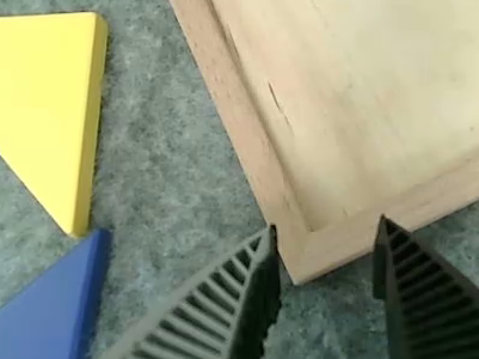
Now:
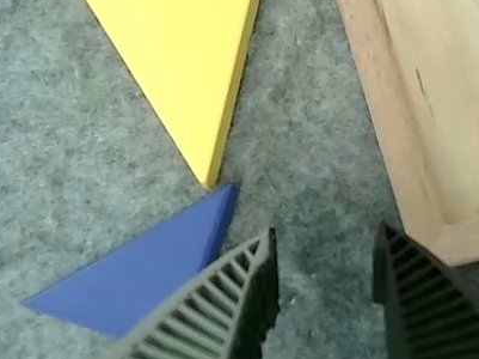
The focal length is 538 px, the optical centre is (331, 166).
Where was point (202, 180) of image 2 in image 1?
[68, 229]
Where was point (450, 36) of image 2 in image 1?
[297, 47]
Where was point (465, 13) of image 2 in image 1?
[307, 23]
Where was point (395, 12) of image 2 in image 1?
[242, 32]
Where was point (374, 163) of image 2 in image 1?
[241, 183]
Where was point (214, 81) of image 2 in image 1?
[68, 129]
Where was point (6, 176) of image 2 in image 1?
out of view
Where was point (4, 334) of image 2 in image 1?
out of view
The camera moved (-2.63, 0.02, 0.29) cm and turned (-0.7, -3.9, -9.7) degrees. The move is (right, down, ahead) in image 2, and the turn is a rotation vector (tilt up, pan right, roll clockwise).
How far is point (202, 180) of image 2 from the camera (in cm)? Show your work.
Same point in image 1: (68, 229)
Lens distortion: small
Without the rotation = (68, 229) rotated by (0.7, 3.9, 9.7) degrees = (106, 180)
Disparity in x = 106 − 202 = -96 px
Pixels from centre = 106 − 331 = -225 px
Depth = (focal length × move right − pixels from centre × move ahead) ÷ disparity = (538 × (-2.63) − (-225) × 0.29) ÷ (-96) = (-1414.94 − (-65.25)) ÷ (-96) = -1349.69 ÷ (-96) = 14.1 cm
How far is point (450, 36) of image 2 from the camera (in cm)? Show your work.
Same point in image 1: (297, 47)
Lens distortion: small
Without the rotation = (297, 47) rotated by (0.7, 3.9, 9.7) degrees = (355, 39)
Disparity in x = 355 − 450 = -95 px
Pixels from centre = 355 − 331 = 24 px
Depth = (focal length × move right − pixels from centre × move ahead) ÷ disparity = (538 × (-2.63) − 24 × 0.29) ÷ (-95) = (-1414.94 − 6.96) ÷ (-95) = -1421.9 ÷ (-95) = 15.0 cm
